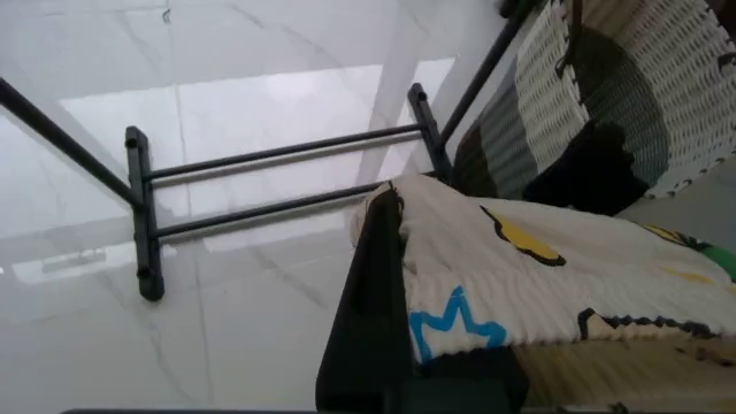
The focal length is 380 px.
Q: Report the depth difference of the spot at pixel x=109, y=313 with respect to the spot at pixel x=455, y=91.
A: About -348 millimetres
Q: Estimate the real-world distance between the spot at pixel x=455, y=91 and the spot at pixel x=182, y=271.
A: About 879 millimetres
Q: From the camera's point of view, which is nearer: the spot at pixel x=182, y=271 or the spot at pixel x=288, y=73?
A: The spot at pixel x=182, y=271
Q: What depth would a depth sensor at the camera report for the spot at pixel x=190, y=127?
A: About 946 millimetres
